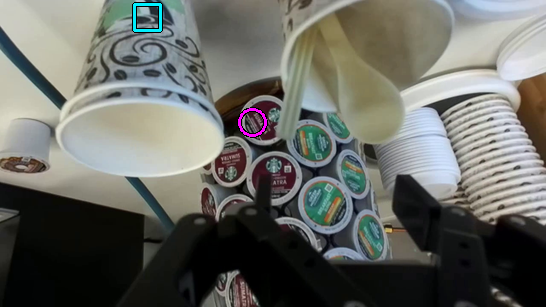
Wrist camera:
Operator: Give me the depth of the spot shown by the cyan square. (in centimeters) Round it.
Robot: ~18 cm.
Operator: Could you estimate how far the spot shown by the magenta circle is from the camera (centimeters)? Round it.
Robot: ~30 cm.
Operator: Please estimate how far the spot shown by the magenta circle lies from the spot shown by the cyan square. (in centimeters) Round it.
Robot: ~14 cm.
